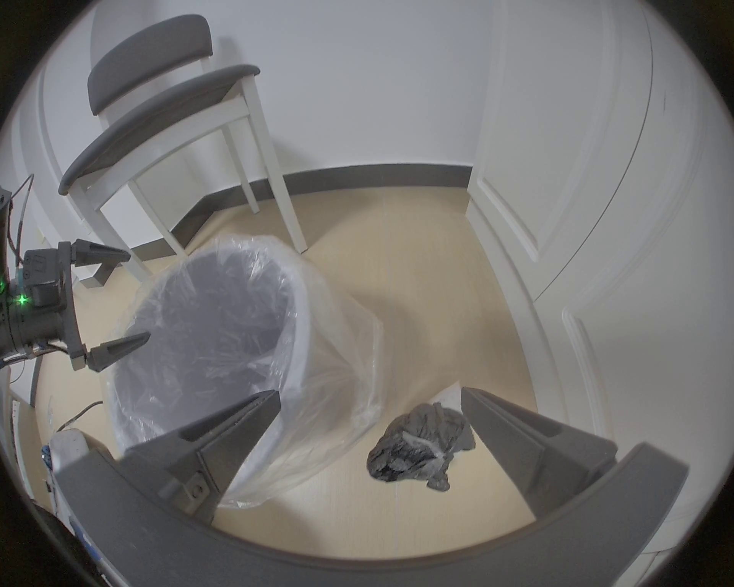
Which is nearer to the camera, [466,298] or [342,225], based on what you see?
[466,298]

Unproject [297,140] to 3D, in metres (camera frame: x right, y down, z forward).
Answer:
(-0.245, -0.542, 0.563)

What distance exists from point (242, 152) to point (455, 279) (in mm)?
859

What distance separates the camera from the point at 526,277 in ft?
0.98

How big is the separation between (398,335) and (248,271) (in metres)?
0.28

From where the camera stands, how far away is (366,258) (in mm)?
492

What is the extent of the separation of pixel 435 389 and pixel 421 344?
0.09 metres

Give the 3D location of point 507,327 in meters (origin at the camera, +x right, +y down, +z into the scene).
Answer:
(0.293, 0.068, 0.356)

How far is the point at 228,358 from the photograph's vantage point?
0.23 m

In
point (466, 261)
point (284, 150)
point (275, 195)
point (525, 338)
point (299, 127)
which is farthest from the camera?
point (284, 150)

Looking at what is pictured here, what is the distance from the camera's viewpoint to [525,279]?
0.30 m

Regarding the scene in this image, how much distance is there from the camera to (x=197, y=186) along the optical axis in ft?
2.06

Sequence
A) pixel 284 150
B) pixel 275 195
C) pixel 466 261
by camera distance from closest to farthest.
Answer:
pixel 275 195, pixel 466 261, pixel 284 150

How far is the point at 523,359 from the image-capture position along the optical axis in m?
0.31

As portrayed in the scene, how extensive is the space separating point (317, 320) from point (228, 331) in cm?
17.4

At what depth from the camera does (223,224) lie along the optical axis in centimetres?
67.4

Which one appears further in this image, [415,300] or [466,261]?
[466,261]

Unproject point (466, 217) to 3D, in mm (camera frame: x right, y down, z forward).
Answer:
(322, -249, 572)

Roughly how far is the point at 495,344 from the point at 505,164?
14.59 inches

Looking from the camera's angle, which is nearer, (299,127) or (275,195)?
(275,195)

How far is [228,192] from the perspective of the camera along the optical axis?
69.0 cm

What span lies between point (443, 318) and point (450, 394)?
0.493ft

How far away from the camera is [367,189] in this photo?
71.4 cm
